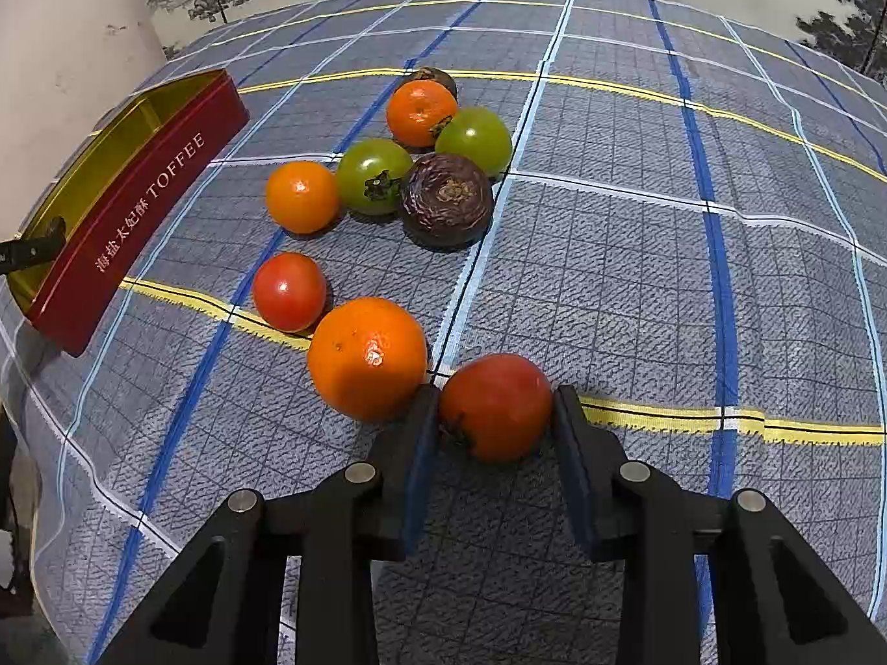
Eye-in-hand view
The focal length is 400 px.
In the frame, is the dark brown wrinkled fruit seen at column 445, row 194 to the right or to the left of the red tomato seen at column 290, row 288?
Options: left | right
right
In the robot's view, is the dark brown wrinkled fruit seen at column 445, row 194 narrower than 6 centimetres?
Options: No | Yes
Yes
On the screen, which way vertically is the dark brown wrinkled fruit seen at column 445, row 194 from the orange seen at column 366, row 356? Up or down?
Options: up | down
up
